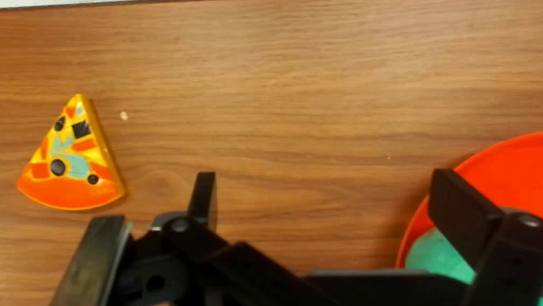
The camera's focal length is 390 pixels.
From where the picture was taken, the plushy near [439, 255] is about 23.3 cm away.
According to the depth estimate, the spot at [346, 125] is 25.1 cm from the camera.
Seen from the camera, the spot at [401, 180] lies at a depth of 25.0 cm.
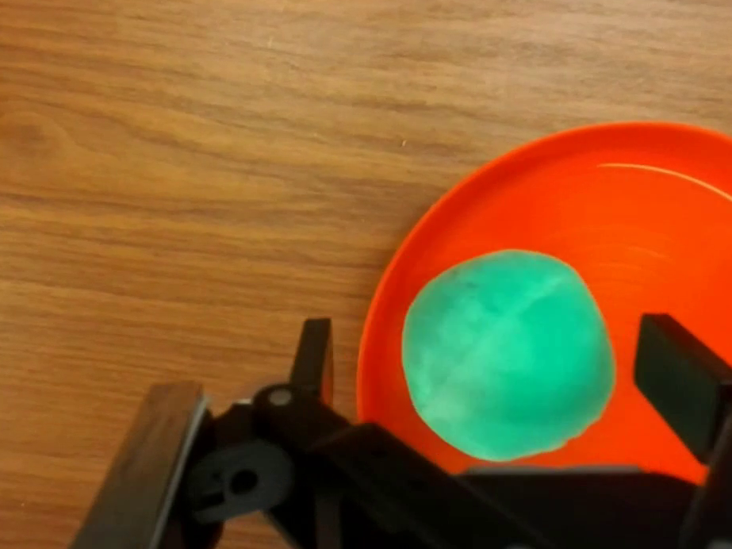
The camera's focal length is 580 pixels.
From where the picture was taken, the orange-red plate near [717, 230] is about 21.8 cm away.
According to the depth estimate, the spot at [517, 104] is 22.1 cm from the camera.
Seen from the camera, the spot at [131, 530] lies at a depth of 8.3 cm.
